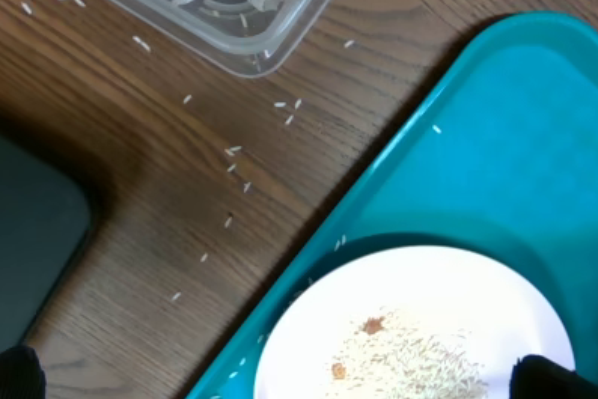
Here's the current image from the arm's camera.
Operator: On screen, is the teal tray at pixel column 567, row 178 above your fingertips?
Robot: yes
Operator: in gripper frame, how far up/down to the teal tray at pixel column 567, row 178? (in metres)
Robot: down 0.038 metres
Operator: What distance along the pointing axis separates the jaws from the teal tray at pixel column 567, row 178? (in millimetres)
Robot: 185 millimetres
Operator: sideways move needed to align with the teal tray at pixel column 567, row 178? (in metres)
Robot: right 0.165 metres
